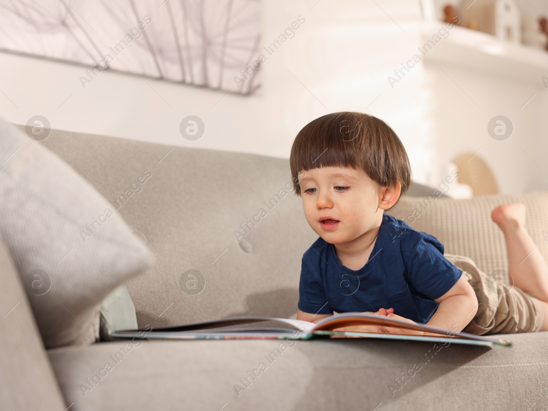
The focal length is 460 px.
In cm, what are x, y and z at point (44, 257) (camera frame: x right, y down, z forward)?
(-24, 5, 48)

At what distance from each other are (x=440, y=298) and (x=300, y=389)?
0.44 meters

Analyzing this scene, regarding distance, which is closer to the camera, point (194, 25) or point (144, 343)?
point (144, 343)

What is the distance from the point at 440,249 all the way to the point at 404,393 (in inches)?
17.7

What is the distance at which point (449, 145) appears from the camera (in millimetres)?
3278

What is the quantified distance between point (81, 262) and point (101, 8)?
57.9 inches

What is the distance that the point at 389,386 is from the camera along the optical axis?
0.56 metres

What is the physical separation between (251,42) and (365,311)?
4.91ft

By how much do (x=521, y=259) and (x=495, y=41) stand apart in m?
2.30

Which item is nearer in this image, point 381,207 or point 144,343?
point 144,343

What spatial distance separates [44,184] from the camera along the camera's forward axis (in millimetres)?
487

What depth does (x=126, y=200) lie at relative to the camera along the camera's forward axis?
43.4 inches

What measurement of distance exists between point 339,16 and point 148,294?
1905mm

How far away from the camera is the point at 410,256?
35.3 inches

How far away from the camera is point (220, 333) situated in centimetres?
63

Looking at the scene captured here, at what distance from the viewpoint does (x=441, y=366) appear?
0.59 m

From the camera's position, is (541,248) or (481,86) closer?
(541,248)

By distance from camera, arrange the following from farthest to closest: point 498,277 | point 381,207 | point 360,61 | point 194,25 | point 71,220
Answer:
point 360,61 → point 194,25 → point 498,277 → point 381,207 → point 71,220

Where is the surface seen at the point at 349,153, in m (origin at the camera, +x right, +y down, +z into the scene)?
(0.14, -0.10, 0.89)

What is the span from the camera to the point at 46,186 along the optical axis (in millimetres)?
486

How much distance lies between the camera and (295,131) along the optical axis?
225 centimetres

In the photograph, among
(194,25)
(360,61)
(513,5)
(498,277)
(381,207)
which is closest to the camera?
(381,207)

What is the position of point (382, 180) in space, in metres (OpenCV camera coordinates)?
(0.22, -0.05, 0.93)
